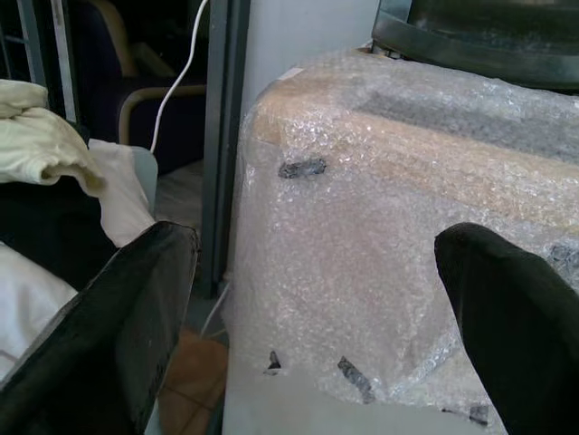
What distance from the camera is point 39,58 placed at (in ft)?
3.876

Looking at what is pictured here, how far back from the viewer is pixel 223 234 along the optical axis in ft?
3.757

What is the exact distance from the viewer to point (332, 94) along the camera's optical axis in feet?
1.301

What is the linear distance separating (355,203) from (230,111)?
68.5 centimetres

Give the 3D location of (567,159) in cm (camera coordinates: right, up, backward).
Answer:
(25.2, 4.8, -33.0)

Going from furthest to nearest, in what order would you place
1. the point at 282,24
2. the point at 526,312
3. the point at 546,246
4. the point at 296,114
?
the point at 282,24, the point at 296,114, the point at 546,246, the point at 526,312

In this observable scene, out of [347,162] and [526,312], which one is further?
[347,162]

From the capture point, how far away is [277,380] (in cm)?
55.2

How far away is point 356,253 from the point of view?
391 mm

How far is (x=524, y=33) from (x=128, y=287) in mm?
740

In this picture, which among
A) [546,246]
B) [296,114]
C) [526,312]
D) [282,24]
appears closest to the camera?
[526,312]

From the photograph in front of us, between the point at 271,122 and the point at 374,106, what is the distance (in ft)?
0.382

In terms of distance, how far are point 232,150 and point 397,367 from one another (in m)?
0.777

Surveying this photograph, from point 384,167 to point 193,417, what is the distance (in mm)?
841

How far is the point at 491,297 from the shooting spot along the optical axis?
0.078 meters

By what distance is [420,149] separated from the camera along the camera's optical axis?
35.5 cm

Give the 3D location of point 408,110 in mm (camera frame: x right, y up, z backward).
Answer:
(123, 106, -376)

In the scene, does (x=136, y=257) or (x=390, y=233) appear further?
(x=390, y=233)

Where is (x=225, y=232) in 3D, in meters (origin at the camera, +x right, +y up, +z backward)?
(-0.198, -0.060, -1.150)

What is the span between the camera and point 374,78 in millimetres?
412

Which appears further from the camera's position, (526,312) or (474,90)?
(474,90)

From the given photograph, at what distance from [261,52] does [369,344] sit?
2.583 feet

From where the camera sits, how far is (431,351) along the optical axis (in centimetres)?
36.7
